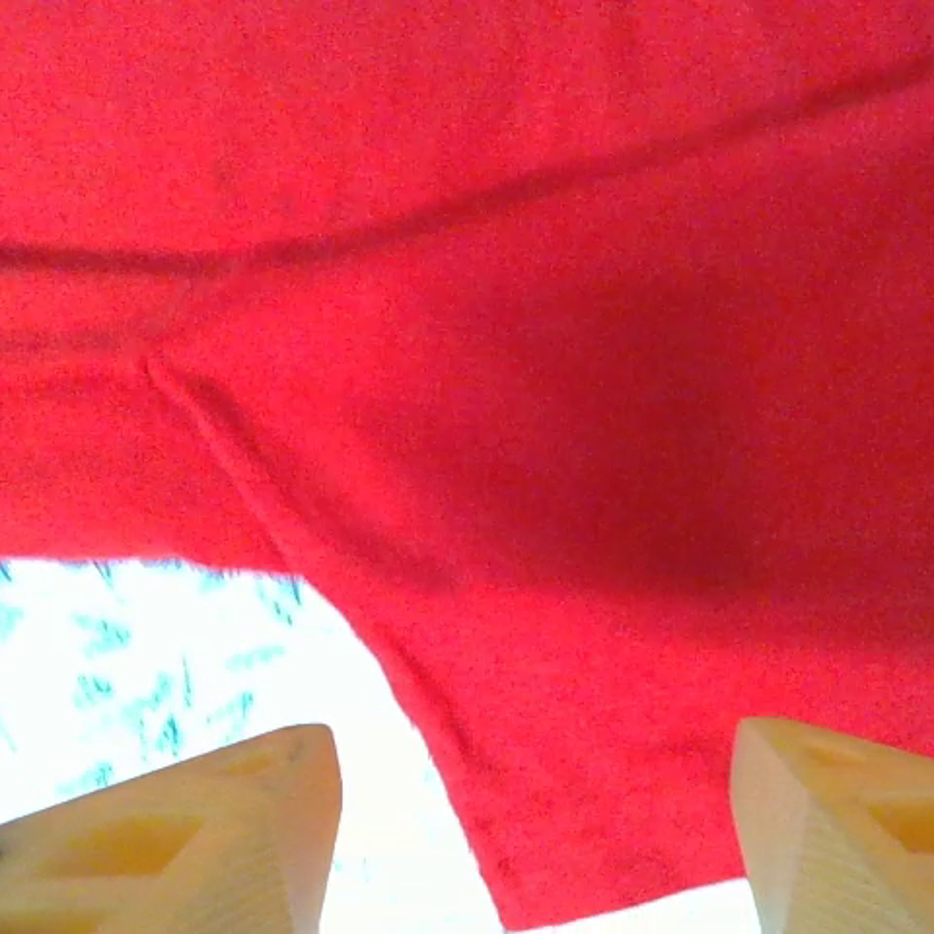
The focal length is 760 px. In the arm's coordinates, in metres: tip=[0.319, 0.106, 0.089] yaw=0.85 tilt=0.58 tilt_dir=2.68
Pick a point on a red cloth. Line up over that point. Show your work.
Red cloth: at (670, 359)
Going straight down, the gripper lands at: (590, 670)
Gap right in the picture ≈ 0.020 m
Gap up in the picture ≈ 0.068 m
Picture right, in the arm's axes = (cos(yaw), sin(yaw)) = (cos(0.85), sin(0.85)) = (0.660, 0.751)
Picture up, in the arm's axes = (-sin(yaw), cos(yaw)) = (-0.751, 0.660)
Move = gap right · picture right + gap up · picture up = 0.020 · (0.660, 0.751) + 0.068 · (-0.751, 0.660) = (-0.038, 0.060) m
New position = tip + move = (0.319, 0.106) + (-0.038, 0.060) = (0.281, 0.166) m
Distance to move = √((-0.038)² + 0.060²) = 0.071 m
Already lined up (within 0.02 m)? 0.071 ≥ 0.02, so no
